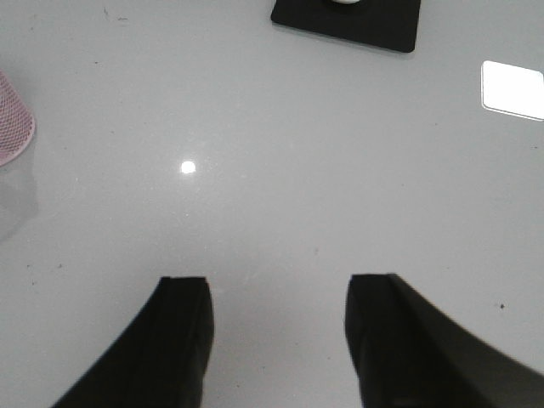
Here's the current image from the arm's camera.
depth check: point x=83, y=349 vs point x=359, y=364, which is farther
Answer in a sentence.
Point x=83, y=349 is the farther one.
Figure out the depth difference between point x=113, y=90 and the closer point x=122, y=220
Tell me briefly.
Looks like 0.066 meters.
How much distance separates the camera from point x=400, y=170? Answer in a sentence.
I'd say 0.386 meters.
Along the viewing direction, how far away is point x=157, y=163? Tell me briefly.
Close to 0.373 meters.
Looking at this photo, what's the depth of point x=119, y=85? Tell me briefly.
Estimated at 0.414 meters.
